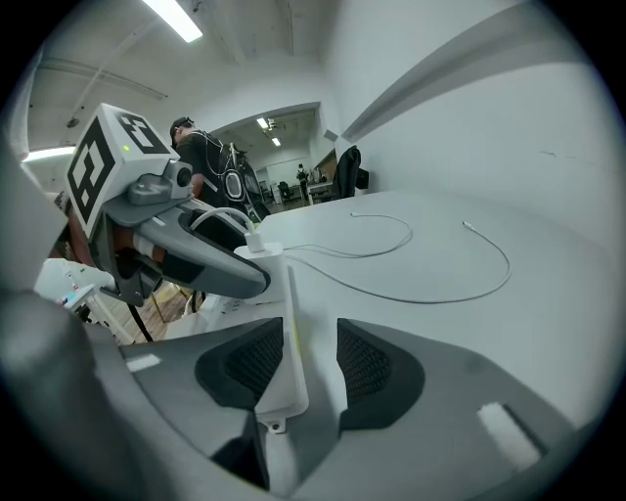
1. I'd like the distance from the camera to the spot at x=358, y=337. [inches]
2.9 inches
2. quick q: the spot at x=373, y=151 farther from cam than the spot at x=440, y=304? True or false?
True
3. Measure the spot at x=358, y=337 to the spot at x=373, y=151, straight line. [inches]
68.0 inches
